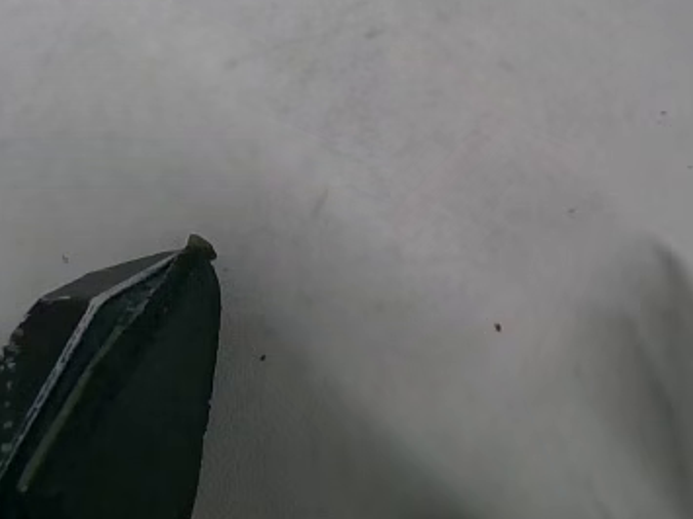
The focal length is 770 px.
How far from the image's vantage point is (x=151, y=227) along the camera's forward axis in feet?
0.357

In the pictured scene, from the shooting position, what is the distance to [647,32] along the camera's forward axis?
134 mm

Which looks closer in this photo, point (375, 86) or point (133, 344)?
point (133, 344)

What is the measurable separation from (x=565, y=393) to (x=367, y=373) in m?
0.027

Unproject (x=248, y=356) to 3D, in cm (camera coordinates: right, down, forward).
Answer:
(-1.3, 1.2, 10.3)

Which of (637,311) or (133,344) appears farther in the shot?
(637,311)

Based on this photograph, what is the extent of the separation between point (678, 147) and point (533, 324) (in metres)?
0.041

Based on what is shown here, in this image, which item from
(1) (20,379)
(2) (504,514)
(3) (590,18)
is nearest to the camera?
(1) (20,379)

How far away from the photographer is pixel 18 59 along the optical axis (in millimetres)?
120

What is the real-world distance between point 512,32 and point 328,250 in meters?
0.055

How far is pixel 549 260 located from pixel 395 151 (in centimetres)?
2.9

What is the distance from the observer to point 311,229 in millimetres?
112

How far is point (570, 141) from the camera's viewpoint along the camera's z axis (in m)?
0.122

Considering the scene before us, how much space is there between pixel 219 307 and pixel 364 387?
0.022 metres

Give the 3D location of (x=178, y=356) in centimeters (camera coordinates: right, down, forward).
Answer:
(-1.8, 1.0, 8.4)

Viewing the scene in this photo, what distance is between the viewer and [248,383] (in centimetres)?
10.1

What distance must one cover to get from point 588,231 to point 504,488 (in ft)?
0.137

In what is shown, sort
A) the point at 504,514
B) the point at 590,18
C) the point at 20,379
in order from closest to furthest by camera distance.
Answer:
the point at 20,379
the point at 504,514
the point at 590,18

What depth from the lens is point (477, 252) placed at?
4.42 inches

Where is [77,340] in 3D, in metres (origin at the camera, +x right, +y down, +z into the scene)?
(-0.024, 0.007, 0.071)

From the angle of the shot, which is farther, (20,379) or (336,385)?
(336,385)

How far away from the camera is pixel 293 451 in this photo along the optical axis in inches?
3.84

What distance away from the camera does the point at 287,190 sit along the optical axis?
0.114 meters
